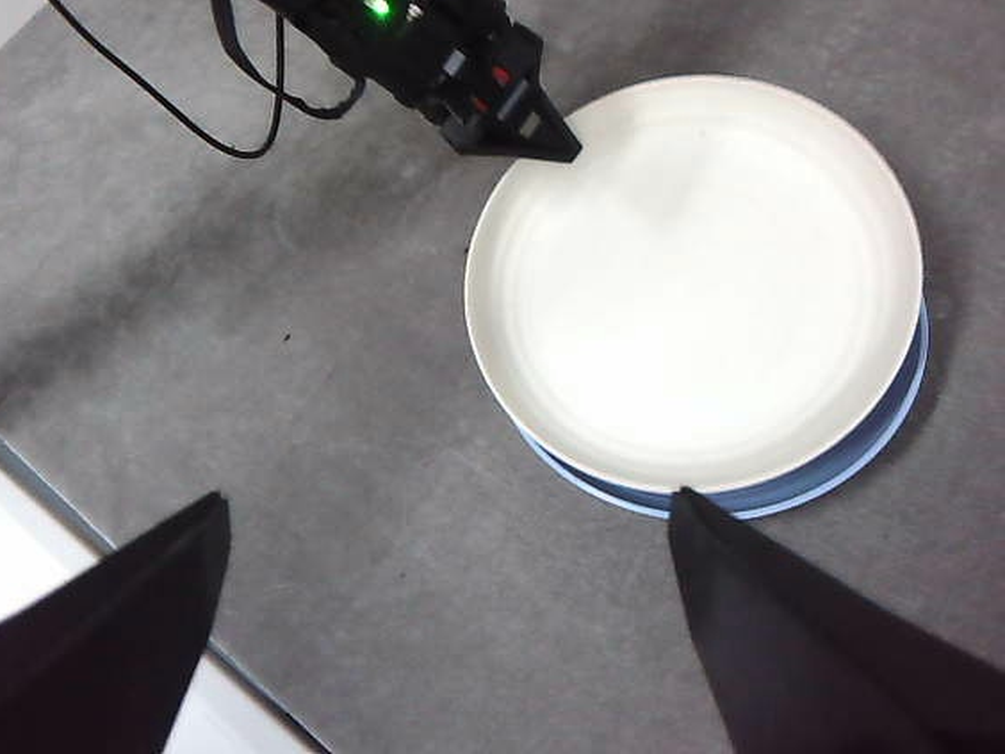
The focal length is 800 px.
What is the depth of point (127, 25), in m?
0.705
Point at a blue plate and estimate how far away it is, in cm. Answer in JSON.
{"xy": [788, 491], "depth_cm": 34.6}
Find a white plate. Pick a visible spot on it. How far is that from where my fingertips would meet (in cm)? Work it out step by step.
Where the fingertips would meet: at (455, 516), depth ≈ 12.3 cm
White plate: at (694, 298), depth ≈ 39.5 cm
Forward = object depth − fingertip depth = 39.5 − 12.3 = 27.2 cm
Right of the fingertips ≈ 11.9 cm
Down from the fingertips ≈ -4.2 cm
Straight-line distance = √(forward² + right² + down²) = √(27.2² + 11.9² + (-4.2)²) = 30.0 cm
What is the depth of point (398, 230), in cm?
49.9
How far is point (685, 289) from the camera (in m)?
0.398
